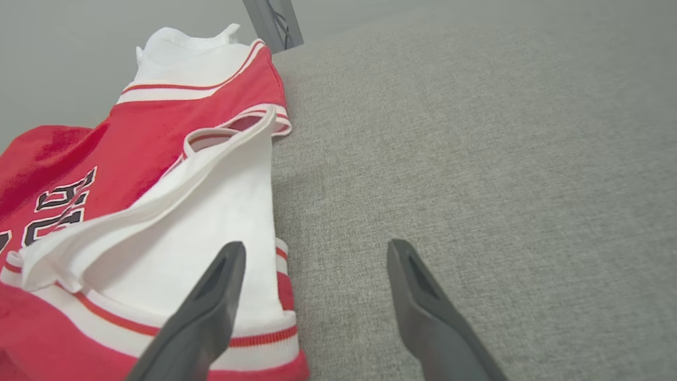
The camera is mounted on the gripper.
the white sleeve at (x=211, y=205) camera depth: 0.14 meters
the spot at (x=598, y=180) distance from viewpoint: 0.15 meters
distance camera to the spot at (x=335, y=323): 0.13 meters
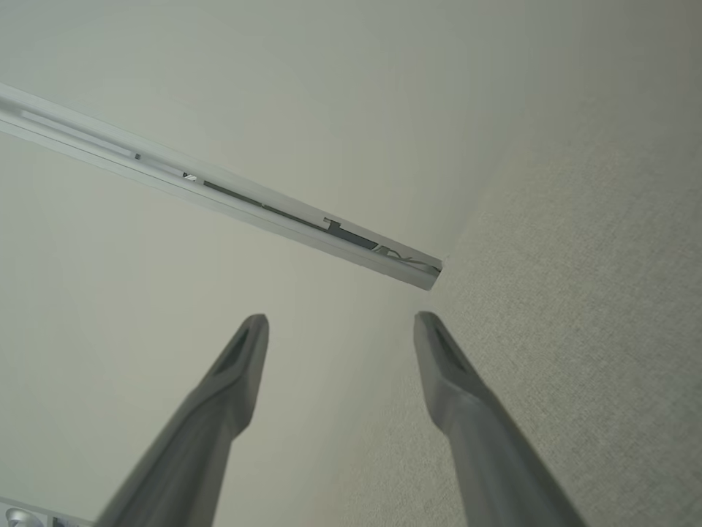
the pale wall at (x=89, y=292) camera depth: 0.72 meters
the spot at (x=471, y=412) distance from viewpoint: 0.07 meters
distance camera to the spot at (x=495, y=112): 0.66 meters
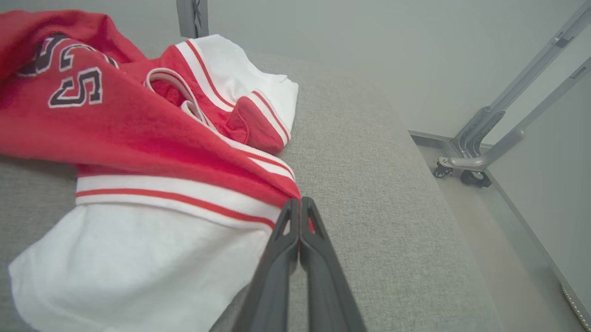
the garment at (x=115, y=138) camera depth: 0.14 meters
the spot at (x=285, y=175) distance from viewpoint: 0.15 meters
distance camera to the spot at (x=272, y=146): 0.20 meters
